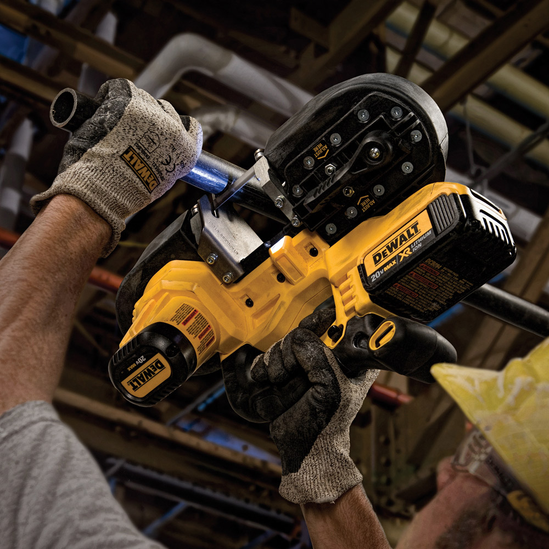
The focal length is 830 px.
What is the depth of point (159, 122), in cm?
70.8
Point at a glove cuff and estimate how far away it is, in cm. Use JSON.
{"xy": [94, 198], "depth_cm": 67.2}
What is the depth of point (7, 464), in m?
0.53
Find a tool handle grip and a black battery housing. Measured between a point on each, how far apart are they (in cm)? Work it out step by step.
Tool handle grip: at (351, 357), depth ~ 68.2 cm
Black battery housing: at (445, 259), depth ~ 64.9 cm
Difference in the image plane ~ 10.7 cm
Depth difference = 68.2 - 64.9 = 3.3 cm
Straight-line distance = sqrt(difference in the image plane**2 + depth difference**2) = sqrt(10.7**2 + 3.3**2) = 11.2 cm
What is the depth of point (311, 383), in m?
0.70
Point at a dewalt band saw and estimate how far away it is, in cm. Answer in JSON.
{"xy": [317, 246], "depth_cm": 74.4}
